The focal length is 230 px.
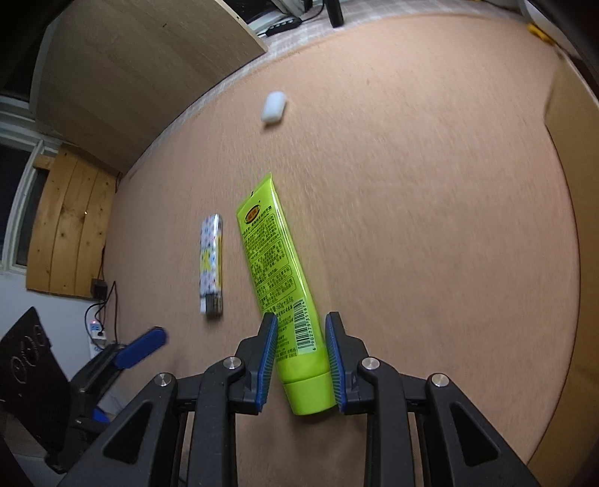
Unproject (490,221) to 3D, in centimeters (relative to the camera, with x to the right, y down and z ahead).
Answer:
(9.8, -2.0, 8.8)

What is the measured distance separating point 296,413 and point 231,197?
0.17 m

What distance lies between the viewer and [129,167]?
0.48 meters

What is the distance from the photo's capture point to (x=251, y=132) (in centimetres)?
19.5

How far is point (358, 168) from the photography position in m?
0.13

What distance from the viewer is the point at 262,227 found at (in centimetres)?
14.6

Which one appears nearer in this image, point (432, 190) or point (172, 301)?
point (432, 190)

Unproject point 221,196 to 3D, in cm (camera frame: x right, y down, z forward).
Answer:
(-7.3, -5.8, 19.9)

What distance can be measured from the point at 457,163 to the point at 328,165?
0.273ft

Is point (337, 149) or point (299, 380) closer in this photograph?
point (299, 380)

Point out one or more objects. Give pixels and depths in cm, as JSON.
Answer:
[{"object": "green tube", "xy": [279, 284], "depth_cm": 12.6}, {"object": "white cap", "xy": [274, 106], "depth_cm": 16.8}]

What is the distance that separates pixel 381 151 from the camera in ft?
0.41

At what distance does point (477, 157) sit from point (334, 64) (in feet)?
0.51

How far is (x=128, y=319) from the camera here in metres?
0.31

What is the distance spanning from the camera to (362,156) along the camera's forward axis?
132 millimetres

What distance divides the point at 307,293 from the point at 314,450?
0.364ft

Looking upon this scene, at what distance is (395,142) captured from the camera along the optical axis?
121 mm
